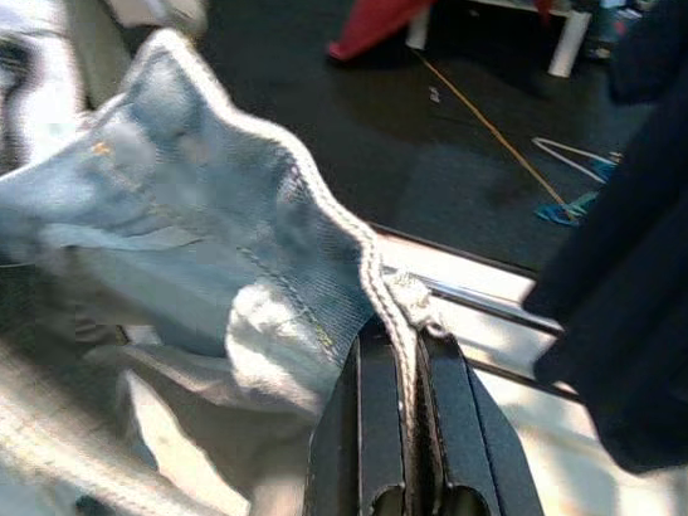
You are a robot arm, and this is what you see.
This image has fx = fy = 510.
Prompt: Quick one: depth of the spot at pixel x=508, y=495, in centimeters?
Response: 6.6 cm

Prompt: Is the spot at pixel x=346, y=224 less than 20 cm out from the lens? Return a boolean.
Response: true

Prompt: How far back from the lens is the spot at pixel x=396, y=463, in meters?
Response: 0.066 m

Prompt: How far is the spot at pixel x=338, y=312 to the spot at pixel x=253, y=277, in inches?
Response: 1.1 in

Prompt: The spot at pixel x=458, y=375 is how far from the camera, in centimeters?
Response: 8.1 cm

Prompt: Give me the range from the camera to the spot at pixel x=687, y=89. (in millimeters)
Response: 438 mm

